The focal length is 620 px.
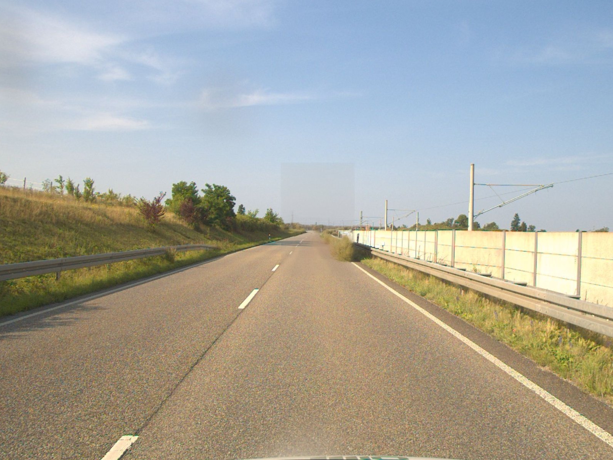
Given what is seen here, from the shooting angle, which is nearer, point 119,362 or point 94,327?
point 119,362

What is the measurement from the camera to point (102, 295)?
588 inches

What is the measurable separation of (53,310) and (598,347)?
9.58 metres

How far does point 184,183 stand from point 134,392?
2372 inches

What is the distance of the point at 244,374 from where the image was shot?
6.65 metres

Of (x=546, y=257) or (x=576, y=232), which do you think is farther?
(x=546, y=257)

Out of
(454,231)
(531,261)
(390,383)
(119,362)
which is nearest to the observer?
(390,383)

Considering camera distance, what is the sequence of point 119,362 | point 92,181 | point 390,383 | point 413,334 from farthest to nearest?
1. point 92,181
2. point 413,334
3. point 119,362
4. point 390,383

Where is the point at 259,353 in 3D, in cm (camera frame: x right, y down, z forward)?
(-59, 149, 784)

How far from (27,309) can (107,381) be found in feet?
20.2

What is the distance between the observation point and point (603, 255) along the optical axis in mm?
23946

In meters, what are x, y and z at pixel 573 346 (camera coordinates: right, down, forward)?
(3.24, 1.35, 7.43)

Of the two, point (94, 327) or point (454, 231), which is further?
point (454, 231)

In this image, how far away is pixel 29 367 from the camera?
23.1ft

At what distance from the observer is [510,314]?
10275mm

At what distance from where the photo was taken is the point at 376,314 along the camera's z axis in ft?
38.3

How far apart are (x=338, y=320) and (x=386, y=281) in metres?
8.54

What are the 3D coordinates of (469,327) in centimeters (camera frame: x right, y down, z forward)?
(266, 151, 1001)

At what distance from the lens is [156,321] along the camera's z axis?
10.7 meters

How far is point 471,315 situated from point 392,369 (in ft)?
13.9

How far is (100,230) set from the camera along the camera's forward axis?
3383 centimetres

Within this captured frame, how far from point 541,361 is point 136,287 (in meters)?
12.4

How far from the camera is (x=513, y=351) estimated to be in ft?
26.2
